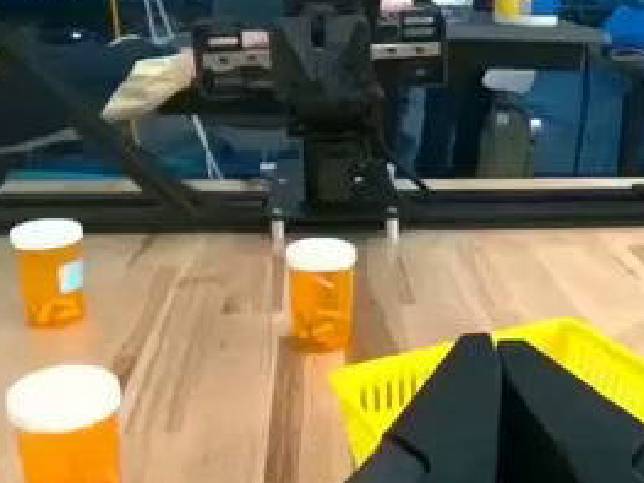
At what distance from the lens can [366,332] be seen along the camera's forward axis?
1.835ft

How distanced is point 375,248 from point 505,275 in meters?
0.12

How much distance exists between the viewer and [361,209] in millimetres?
749

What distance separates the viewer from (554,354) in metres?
0.43

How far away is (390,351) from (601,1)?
129.79 inches

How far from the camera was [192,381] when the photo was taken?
0.50 metres

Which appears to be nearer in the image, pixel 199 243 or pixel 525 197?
pixel 199 243

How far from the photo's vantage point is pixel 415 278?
25.58 inches

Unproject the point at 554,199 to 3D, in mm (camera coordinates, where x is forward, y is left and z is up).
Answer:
(816, -246, 44)

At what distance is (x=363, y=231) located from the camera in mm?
757

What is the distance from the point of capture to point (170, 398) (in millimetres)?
485

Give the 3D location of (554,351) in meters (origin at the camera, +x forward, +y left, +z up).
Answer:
(0.429, -0.129, -0.061)

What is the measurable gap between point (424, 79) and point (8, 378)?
344mm

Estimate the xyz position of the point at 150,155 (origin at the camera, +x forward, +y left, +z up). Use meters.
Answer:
(0.761, 0.154, 0.079)

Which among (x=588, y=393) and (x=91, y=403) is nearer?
(x=588, y=393)

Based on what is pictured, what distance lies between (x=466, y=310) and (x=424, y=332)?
51mm

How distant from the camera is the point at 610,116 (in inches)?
112.63

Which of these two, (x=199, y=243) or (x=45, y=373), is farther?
(x=199, y=243)

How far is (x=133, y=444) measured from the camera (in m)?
0.44

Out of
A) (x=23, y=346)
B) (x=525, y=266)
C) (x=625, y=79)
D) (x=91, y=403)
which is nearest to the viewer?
(x=91, y=403)

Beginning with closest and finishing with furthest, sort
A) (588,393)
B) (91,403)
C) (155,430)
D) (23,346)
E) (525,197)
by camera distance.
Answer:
(588,393)
(91,403)
(155,430)
(23,346)
(525,197)

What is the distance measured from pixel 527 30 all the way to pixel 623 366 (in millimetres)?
945

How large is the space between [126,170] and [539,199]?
0.41 m
